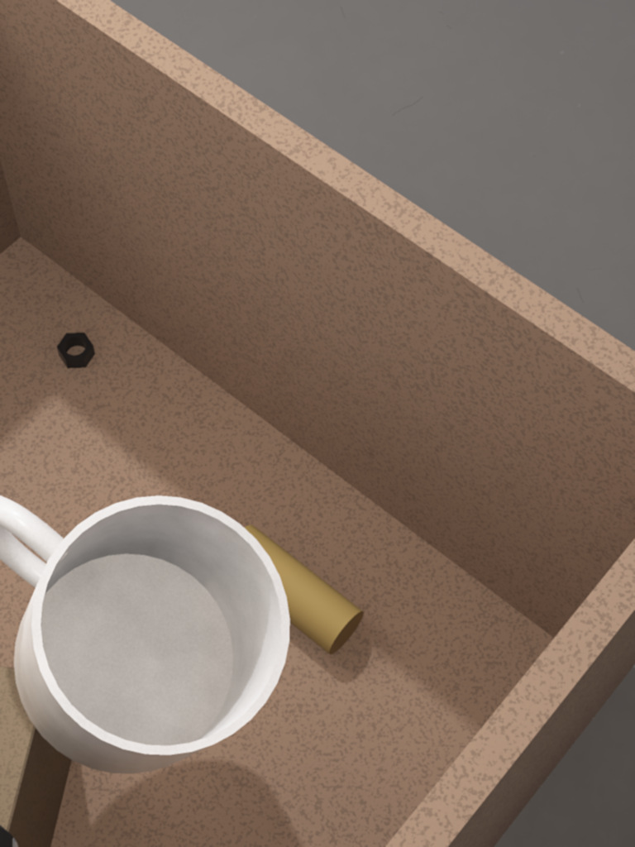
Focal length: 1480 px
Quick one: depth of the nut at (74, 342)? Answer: About 29.8 inches.
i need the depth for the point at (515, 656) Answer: Around 26.9 inches.
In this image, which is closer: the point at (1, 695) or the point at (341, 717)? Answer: The point at (1, 695), by the look of it.
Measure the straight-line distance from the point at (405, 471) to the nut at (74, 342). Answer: That's roughly 7.7 inches.
